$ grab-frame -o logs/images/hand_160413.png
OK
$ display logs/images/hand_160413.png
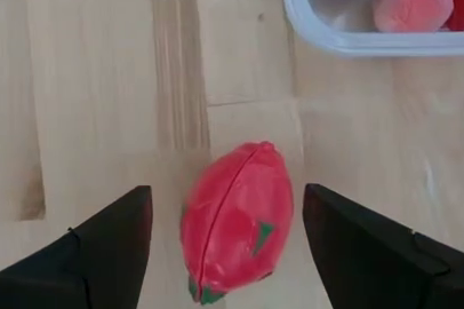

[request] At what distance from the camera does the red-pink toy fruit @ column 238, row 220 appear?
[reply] Roughly 15 cm.
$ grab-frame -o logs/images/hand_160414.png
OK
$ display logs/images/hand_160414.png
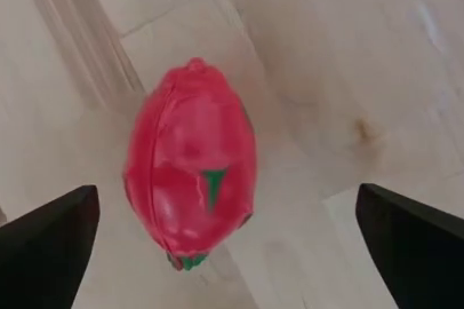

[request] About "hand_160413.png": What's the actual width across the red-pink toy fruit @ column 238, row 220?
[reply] Roughly 5 cm.
